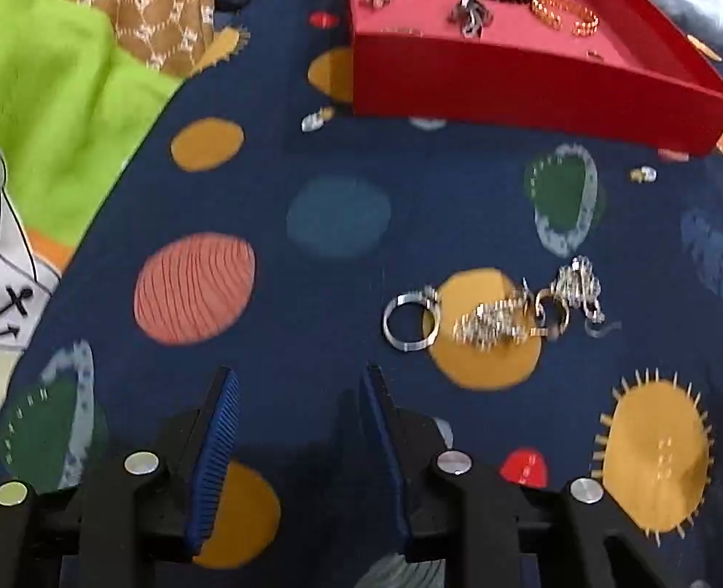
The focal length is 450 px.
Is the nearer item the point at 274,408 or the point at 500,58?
the point at 274,408

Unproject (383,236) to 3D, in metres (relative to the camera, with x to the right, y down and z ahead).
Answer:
(0.009, -0.022, 0.173)

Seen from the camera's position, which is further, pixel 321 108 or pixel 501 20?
pixel 501 20

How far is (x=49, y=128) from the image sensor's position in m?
0.190

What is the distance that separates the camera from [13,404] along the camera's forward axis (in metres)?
0.125

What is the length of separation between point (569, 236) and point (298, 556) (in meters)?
0.162

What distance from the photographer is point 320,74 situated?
0.735 ft

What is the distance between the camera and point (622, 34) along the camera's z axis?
0.281 meters

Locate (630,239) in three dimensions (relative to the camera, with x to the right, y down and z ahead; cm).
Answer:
(12.9, -2.3, 18.4)

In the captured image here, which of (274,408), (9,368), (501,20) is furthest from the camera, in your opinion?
(501,20)

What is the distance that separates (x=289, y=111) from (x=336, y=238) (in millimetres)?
81

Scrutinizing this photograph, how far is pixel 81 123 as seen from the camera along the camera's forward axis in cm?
20.9

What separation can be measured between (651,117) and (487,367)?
6.88 inches

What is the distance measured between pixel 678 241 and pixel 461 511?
19.8 centimetres

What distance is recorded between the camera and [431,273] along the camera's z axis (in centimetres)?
16.7

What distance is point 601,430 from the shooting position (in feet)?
0.469

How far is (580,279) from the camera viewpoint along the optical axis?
0.171 m

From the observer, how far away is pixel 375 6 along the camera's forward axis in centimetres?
26.2

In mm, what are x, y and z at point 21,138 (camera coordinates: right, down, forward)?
(-176, -80, 174)

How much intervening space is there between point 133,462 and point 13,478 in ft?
0.323

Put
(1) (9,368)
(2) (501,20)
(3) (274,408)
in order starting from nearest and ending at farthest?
(3) (274,408)
(1) (9,368)
(2) (501,20)

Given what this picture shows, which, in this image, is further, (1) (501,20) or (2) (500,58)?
(1) (501,20)

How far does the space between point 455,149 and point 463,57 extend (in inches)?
1.70
